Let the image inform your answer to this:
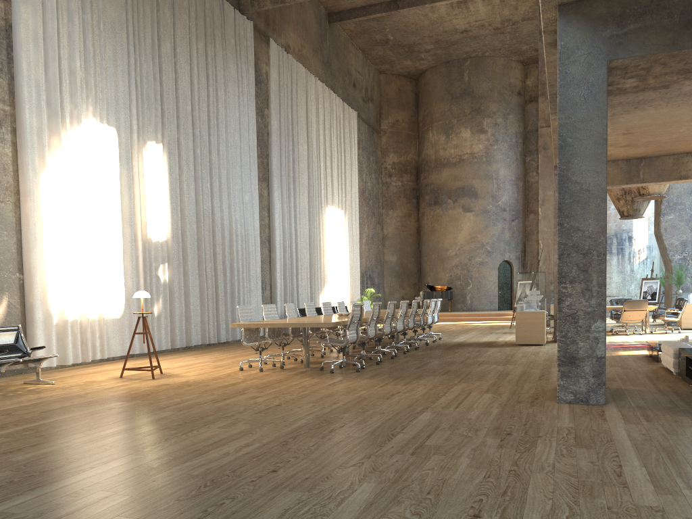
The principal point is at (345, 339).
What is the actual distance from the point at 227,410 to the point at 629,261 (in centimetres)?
2333

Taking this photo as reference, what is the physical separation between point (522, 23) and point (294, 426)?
23339 millimetres

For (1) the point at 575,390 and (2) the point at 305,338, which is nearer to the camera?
(1) the point at 575,390

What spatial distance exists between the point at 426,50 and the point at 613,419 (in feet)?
79.2

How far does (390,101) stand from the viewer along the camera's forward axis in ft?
92.2

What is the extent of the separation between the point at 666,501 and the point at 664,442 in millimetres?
1353

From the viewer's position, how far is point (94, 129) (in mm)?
10743

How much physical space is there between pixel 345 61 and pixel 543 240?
10914 millimetres

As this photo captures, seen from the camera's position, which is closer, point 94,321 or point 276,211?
point 94,321

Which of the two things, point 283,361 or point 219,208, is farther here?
point 219,208

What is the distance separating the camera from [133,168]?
11.8m

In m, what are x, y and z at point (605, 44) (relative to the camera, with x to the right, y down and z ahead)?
(2.43, -2.77, 5.57)

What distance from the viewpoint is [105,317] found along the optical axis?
11.1 m

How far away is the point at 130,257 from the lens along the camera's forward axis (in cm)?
1169

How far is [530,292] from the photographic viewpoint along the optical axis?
75.3 feet

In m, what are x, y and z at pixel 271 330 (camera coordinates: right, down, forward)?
(-1.28, -0.17, 10.20)

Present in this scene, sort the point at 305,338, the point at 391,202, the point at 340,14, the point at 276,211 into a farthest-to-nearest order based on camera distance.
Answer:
the point at 391,202 → the point at 340,14 → the point at 276,211 → the point at 305,338

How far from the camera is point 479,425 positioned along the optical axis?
198 inches

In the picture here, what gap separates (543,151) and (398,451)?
17.8m

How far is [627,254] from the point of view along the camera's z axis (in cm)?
2487

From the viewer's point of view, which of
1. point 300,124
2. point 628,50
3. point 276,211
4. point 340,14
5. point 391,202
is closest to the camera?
point 628,50

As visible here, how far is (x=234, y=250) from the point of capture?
15.2 m

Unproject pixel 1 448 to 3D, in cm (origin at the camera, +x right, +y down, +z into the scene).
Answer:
(-269, 85, 464)
